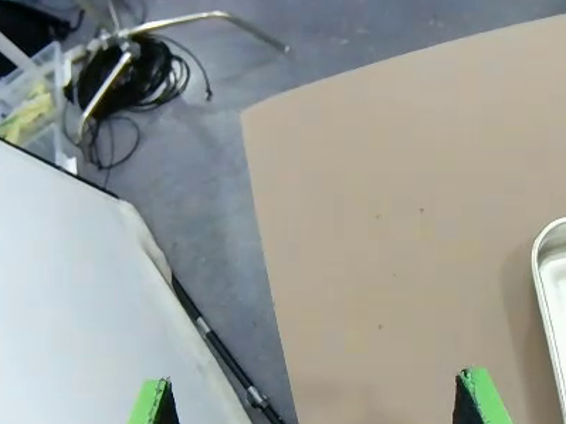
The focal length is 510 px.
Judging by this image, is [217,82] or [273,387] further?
[217,82]

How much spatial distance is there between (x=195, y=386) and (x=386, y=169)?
954 millimetres

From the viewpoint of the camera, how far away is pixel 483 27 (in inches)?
54.72

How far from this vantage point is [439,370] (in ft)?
1.104

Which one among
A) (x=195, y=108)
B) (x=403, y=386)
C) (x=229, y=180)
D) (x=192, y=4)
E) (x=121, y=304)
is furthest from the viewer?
(x=192, y=4)

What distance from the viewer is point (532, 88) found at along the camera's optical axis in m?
0.385

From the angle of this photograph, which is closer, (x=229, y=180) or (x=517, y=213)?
(x=517, y=213)

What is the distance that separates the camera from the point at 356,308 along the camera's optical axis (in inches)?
14.59

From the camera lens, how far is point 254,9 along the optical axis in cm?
167.8

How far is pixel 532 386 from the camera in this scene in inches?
12.26

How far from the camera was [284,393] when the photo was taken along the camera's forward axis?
1.216 m

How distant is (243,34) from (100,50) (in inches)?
20.66

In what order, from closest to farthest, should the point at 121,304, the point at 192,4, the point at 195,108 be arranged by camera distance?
the point at 121,304 < the point at 195,108 < the point at 192,4

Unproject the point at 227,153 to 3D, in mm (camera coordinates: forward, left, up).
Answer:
(1501, 163, 171)

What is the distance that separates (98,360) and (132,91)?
3.349 feet

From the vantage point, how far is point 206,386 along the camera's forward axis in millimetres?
1237

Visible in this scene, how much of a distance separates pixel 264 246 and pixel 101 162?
139.9 centimetres

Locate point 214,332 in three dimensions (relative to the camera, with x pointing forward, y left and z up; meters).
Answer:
(1.321, 0.183, -0.313)

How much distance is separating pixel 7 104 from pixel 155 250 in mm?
974

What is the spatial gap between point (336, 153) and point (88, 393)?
697 millimetres

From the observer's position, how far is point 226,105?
156.7cm

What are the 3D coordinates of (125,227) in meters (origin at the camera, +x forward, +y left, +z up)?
(1.450, 0.458, -0.041)
